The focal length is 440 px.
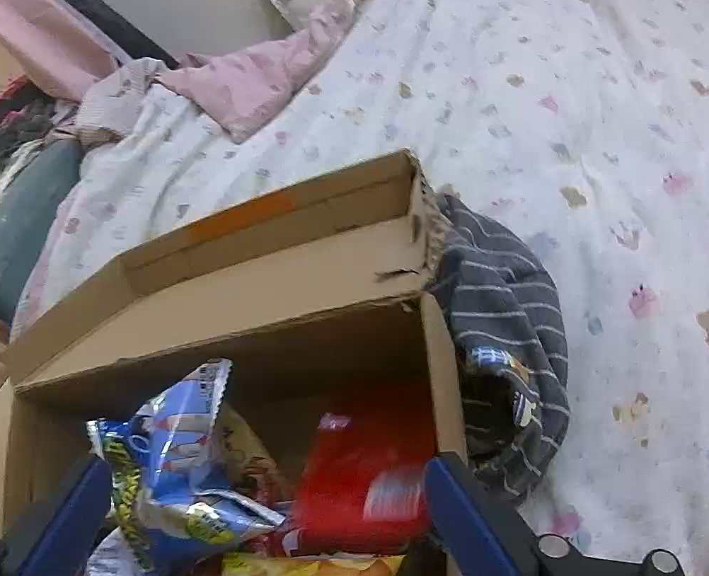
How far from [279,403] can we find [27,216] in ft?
1.78

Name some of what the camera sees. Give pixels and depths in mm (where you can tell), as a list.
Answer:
- box (214, 329): 194 mm
- grey striped garment (504, 329): 230 mm
- patterned quilt (639, 152)
- blue bag (179, 477): 159 mm

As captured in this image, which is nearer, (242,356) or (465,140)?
(242,356)

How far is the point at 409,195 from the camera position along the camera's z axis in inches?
12.66

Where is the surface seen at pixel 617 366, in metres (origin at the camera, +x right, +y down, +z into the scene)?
(0.161, 0.041, 0.226)

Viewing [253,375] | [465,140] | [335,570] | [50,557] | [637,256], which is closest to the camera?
[50,557]

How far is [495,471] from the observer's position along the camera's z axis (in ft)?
0.64

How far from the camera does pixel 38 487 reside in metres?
0.22

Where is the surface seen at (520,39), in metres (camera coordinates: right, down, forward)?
(0.241, -0.339, 0.498)

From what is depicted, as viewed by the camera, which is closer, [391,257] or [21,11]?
[391,257]

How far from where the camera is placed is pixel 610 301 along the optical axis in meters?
0.25

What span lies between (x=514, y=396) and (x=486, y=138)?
29.3cm

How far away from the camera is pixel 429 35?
584 millimetres

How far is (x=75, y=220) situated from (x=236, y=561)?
0.51m

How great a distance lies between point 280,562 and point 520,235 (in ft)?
0.90

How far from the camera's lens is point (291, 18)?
45.63 inches

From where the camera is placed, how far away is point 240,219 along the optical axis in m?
0.35

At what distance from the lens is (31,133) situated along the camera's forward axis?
68.4cm
